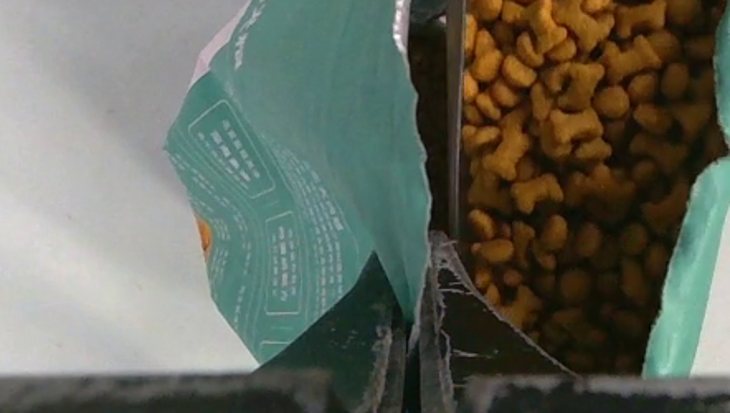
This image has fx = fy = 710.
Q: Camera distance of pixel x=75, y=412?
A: Approximately 3.5 centimeters
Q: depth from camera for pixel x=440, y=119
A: Approximately 12.3 centimeters
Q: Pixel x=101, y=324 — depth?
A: Approximately 49.3 centimeters
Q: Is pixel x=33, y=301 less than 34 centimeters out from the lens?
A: No
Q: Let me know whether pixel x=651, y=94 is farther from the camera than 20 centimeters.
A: No
